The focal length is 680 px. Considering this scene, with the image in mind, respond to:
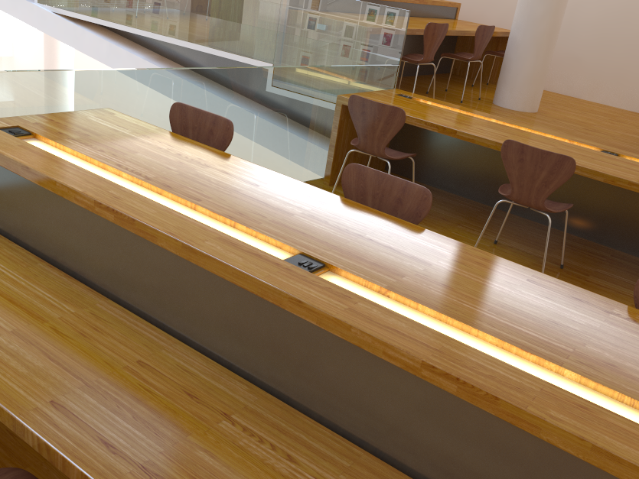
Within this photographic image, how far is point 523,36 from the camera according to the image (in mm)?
6038

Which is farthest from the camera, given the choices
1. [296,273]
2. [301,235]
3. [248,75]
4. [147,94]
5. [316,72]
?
[316,72]

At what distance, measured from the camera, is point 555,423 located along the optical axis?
1371mm

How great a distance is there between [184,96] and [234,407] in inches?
84.8

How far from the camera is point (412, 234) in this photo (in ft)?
7.34

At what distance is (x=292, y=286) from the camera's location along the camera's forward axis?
1.76 metres

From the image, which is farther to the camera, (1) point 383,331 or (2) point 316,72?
(2) point 316,72

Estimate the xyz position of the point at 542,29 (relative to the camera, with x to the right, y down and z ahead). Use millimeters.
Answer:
(1970, -1862, 5968)

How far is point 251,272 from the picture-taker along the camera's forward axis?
1802 millimetres

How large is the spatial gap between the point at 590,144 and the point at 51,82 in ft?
10.0

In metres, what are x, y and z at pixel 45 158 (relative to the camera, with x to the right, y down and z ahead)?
(-0.95, -0.28, 2.39)

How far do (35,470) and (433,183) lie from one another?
3368mm

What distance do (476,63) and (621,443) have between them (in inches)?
275

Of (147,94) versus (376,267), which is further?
(147,94)

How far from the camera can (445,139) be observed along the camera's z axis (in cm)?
475

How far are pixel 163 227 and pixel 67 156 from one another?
2.44 feet

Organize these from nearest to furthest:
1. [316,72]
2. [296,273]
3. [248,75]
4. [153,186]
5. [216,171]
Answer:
[296,273], [153,186], [216,171], [248,75], [316,72]

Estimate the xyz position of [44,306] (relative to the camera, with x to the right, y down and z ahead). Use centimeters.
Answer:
(-84, 21, 208)

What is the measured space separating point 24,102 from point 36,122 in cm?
19

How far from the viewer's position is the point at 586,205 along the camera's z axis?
4.28 meters

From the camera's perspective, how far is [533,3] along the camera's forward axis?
233 inches

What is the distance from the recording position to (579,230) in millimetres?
4343
